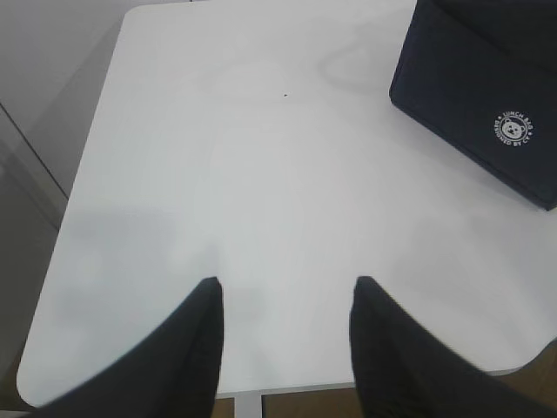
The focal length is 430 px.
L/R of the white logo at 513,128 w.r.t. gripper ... right
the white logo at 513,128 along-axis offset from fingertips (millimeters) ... 251
